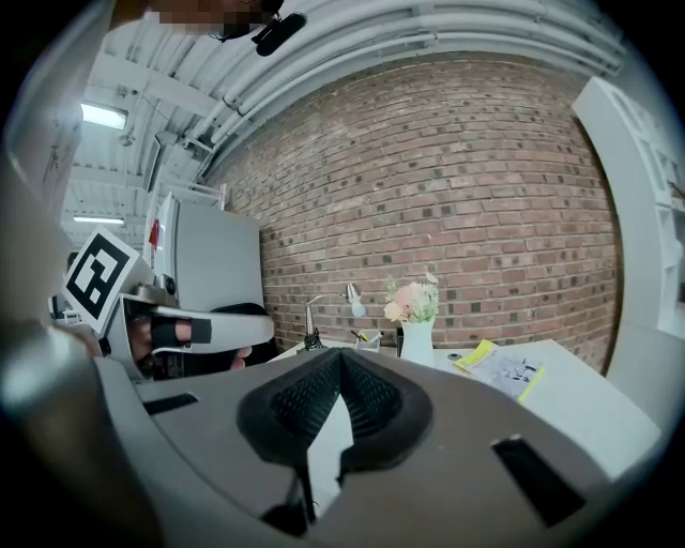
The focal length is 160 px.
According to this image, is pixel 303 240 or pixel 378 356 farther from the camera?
pixel 303 240

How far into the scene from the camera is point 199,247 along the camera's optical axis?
2.083 ft

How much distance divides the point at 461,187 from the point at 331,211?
0.62 meters

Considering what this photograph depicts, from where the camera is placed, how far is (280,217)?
97.7 cm

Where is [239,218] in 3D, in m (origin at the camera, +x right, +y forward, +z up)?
(-0.624, 0.849, 0.322)

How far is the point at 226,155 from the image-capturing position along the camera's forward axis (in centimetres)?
137.8

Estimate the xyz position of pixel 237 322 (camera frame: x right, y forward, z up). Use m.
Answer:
(-0.091, 0.121, -0.043)

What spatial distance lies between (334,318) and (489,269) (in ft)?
2.46

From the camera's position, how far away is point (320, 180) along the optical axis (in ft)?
2.75

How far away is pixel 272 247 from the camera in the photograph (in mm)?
1018

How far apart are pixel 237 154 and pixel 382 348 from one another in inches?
82.14

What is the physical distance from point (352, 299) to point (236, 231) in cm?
77.7

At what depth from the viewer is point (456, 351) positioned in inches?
21.34

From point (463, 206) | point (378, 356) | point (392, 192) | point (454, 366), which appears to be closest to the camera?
point (378, 356)

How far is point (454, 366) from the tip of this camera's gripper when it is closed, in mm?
587

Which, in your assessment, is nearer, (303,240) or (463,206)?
(463,206)

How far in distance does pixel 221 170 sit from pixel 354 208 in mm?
1816

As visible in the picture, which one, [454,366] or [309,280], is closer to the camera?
[454,366]

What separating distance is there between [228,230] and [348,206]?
2.225ft

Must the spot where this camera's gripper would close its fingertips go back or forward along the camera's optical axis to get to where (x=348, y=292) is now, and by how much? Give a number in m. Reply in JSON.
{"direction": "forward", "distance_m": 0.499}

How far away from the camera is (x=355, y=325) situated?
77.9 cm

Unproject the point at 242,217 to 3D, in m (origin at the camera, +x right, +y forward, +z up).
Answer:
(-0.615, 0.869, 0.334)

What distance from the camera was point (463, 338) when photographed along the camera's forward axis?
56.5cm

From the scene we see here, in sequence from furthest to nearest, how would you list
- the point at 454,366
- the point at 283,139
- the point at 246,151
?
1. the point at 246,151
2. the point at 283,139
3. the point at 454,366

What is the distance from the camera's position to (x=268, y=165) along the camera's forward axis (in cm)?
103.6

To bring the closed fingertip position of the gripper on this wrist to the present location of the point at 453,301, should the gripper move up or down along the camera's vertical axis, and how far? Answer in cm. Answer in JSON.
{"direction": "down", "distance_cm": 6.6}

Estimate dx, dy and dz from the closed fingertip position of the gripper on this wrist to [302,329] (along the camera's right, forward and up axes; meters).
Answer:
(-0.240, 0.827, -0.290)
